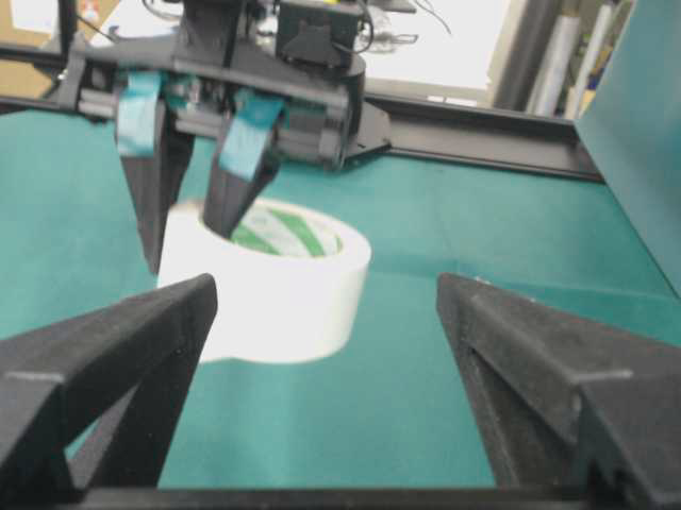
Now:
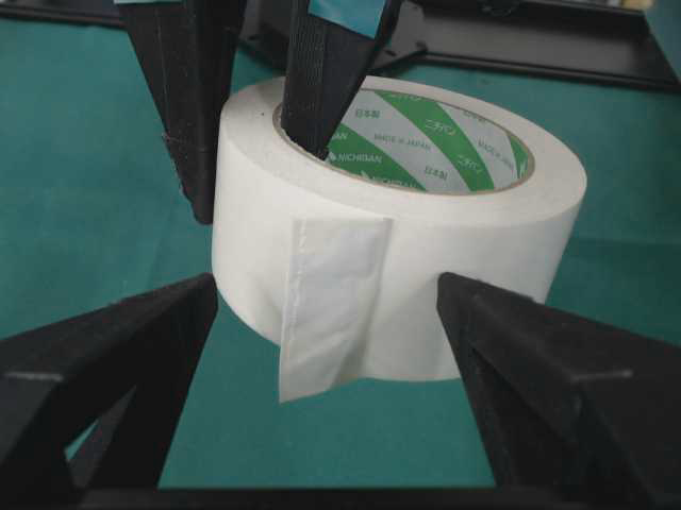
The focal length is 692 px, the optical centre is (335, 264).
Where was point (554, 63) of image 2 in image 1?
[499, 158]
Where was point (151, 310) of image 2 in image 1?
on the gripper
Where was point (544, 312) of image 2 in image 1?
on the gripper
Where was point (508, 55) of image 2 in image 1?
[460, 151]
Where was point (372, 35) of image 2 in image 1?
moved
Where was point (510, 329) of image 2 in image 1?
on the gripper
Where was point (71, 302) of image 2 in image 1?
hidden
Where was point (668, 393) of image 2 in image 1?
on the gripper
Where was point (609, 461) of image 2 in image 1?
on the gripper
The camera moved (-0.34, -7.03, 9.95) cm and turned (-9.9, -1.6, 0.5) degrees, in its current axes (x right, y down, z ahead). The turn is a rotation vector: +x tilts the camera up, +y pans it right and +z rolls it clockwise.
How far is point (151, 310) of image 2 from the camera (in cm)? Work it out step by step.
Same point in image 1: it moves with the camera, so can't triangulate
Depth ≈ 11.9 cm
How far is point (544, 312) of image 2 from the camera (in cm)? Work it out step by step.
Same point in image 1: it moves with the camera, so can't triangulate
Depth ≈ 11.7 cm
